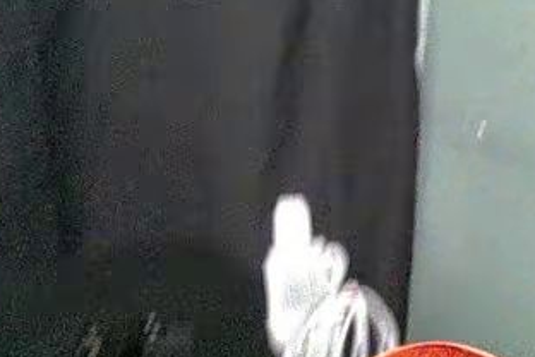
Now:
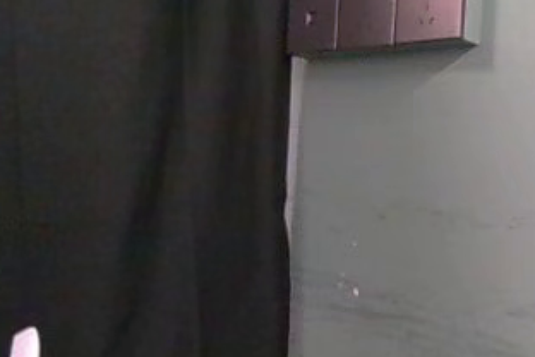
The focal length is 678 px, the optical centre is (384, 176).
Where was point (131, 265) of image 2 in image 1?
[283, 100]
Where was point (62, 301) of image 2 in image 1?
[229, 131]
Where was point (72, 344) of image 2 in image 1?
[237, 166]
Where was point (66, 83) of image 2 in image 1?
out of view
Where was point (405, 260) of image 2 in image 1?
[531, 105]
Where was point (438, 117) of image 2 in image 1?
out of view
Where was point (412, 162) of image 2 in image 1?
out of view
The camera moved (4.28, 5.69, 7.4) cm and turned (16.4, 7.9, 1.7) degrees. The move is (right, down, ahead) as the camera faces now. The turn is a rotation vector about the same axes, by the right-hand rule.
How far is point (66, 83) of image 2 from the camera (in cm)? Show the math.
Same point in image 1: out of view, so can't triangulate
Depth ≈ 75.1 cm
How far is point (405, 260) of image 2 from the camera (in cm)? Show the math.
Same point in image 1: (531, 105)
Lens distortion: small
Corrected for the turn = (531, 105) rotated by (-16.4, -7.9, -1.7) degrees = (437, 298)
Parallax in y = 298 - 260 = 38 px
Pixels from centre = 298 - 176 = 122 px
Depth = (focal length · move down - pixels from centre · move ahead) / parallax = (678 · 5.69 - 122 · 7.4) / 38 = (3857.82 - 902.8) / 38 = 2955.02 / 38 = 77.8 cm
